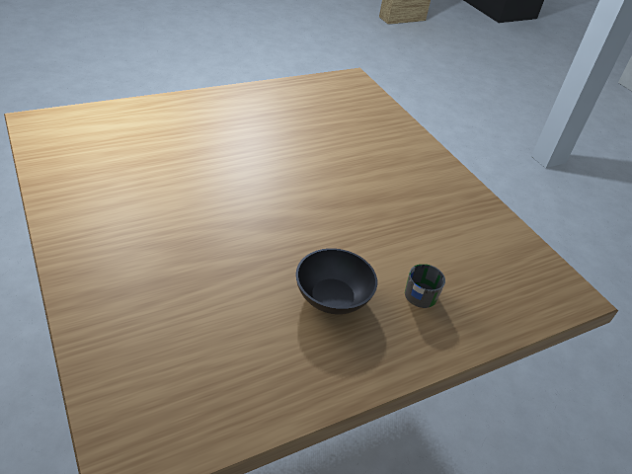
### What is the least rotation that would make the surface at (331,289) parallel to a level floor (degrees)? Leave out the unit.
0

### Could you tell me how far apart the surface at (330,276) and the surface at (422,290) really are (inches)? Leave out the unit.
5

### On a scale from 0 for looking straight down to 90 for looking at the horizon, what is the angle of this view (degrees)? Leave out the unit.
48

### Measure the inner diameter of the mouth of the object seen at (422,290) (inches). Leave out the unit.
2

